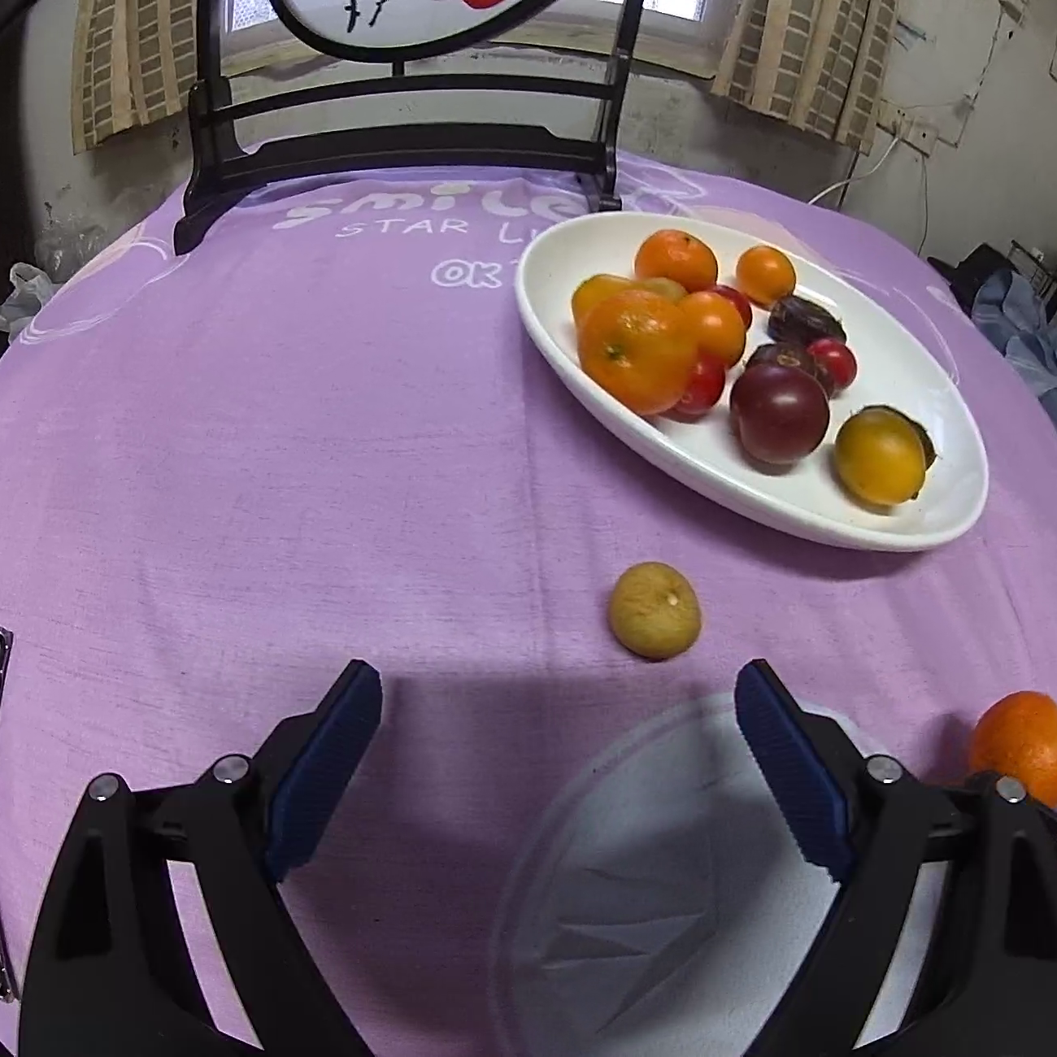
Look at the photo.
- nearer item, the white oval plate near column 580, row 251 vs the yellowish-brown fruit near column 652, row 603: The yellowish-brown fruit.
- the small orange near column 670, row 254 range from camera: 22.6 cm.
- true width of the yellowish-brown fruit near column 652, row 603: 2.5 cm.
